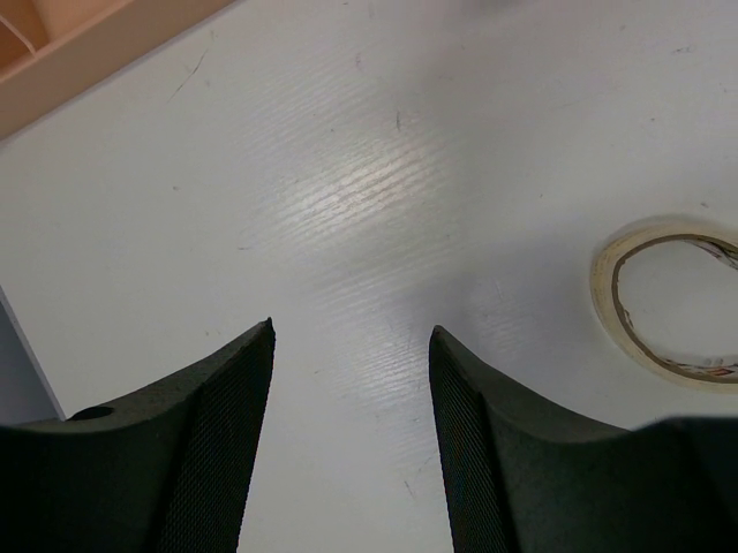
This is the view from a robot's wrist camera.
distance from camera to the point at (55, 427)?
6 cm
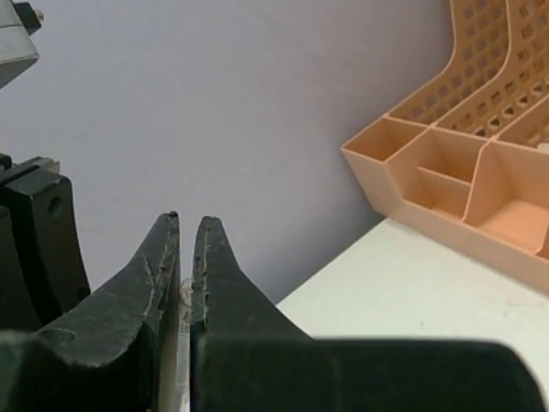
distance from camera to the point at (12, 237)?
16 cm
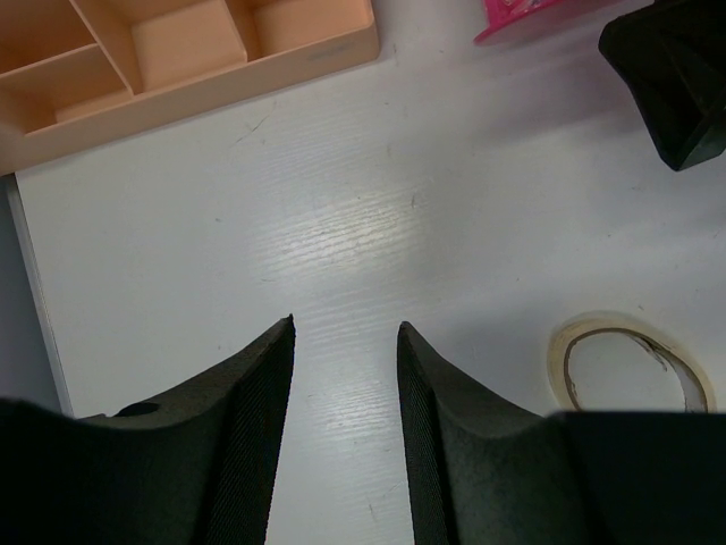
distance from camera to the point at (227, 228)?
32 cm
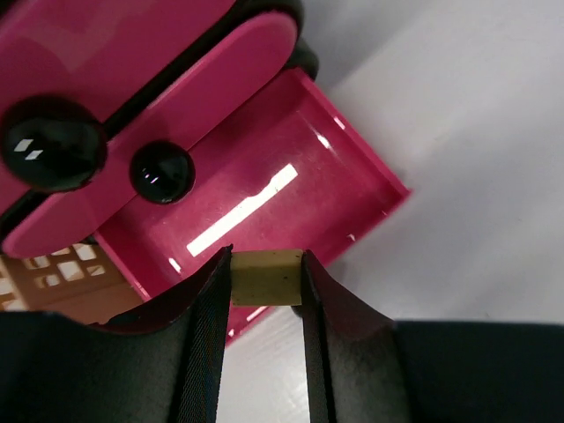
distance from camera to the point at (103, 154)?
12 cm
